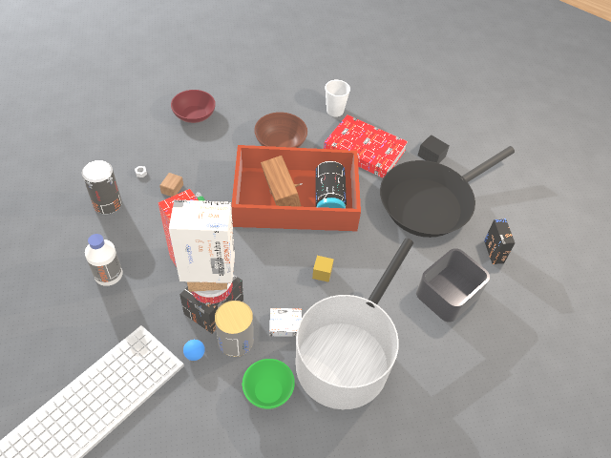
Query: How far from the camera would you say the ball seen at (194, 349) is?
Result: ~125 cm
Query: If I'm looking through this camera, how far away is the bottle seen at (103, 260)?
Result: ~131 cm
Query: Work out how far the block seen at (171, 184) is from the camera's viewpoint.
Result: ~152 cm
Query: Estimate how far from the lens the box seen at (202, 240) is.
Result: ~111 cm
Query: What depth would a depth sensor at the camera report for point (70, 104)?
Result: ~172 cm
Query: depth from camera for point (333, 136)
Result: ~165 cm
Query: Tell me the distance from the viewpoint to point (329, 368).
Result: ~128 cm
